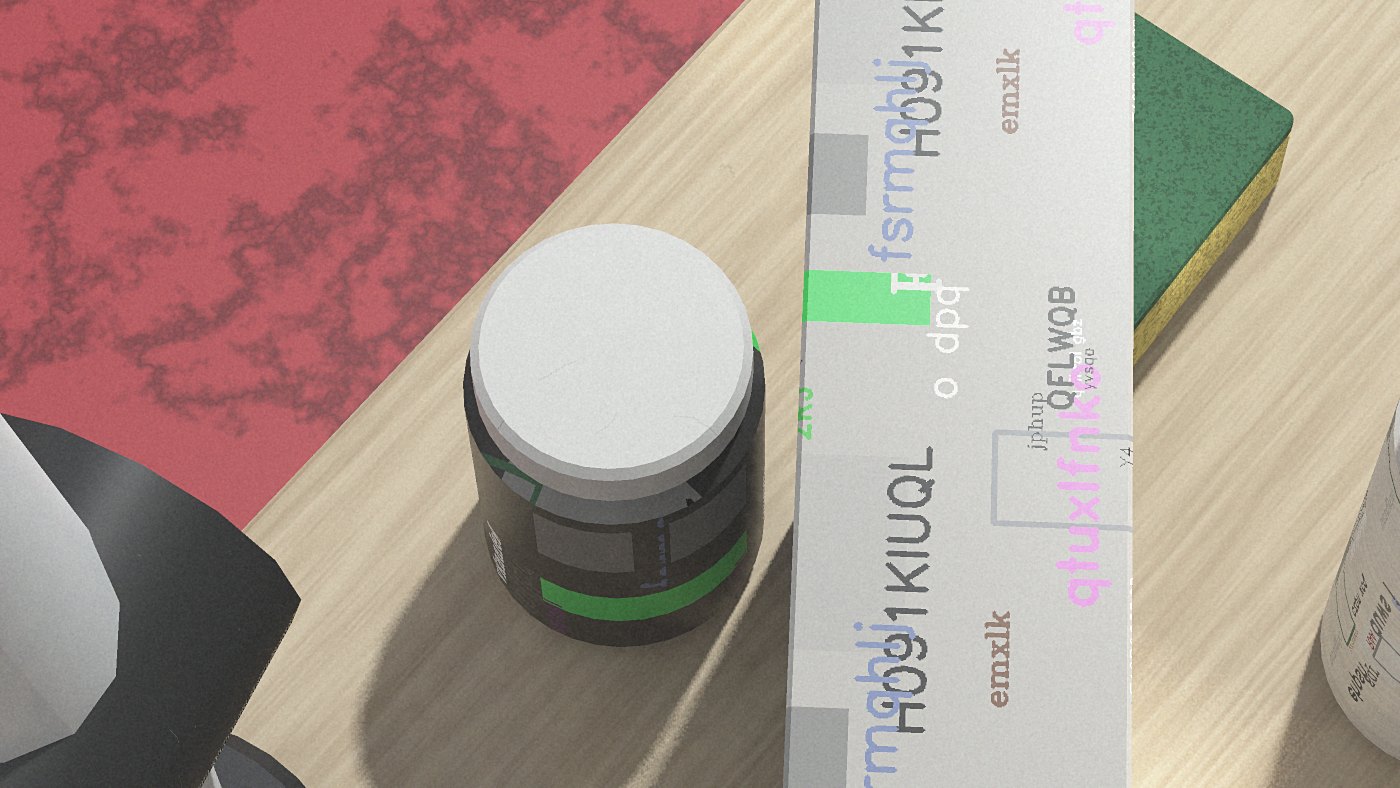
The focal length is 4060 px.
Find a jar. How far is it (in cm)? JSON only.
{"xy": [617, 434], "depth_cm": 86.6}
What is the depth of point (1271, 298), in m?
0.99
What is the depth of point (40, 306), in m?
1.66
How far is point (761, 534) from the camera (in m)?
0.95
